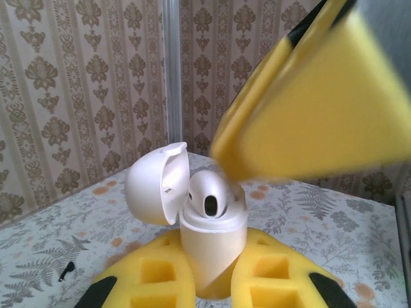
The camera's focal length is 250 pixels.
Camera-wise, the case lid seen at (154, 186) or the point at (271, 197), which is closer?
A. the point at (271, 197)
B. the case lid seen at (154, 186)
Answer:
B
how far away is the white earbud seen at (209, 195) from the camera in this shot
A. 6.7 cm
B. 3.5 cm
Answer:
A
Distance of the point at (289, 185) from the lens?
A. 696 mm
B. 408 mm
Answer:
A
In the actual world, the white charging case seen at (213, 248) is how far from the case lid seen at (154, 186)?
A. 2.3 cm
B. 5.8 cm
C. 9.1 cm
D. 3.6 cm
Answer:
A
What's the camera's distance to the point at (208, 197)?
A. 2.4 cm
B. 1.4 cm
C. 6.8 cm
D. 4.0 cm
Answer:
C
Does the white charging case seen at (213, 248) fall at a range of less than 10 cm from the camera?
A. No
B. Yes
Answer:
B
